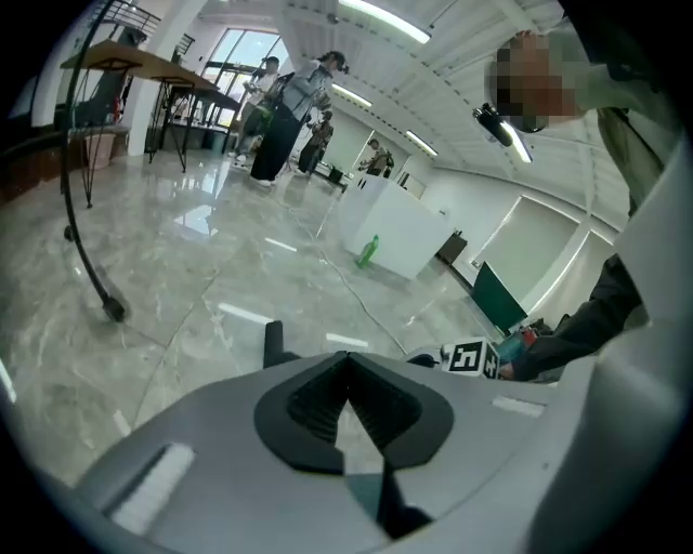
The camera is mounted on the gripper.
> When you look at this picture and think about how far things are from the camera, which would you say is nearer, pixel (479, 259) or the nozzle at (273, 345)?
The nozzle at (273, 345)
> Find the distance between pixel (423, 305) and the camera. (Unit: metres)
1.143 m
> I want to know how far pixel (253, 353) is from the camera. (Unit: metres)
0.369 m
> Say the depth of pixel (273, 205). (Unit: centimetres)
120.0 cm
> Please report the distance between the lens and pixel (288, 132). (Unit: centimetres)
121.2 cm
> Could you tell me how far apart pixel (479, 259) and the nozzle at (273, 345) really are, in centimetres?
443.2 cm
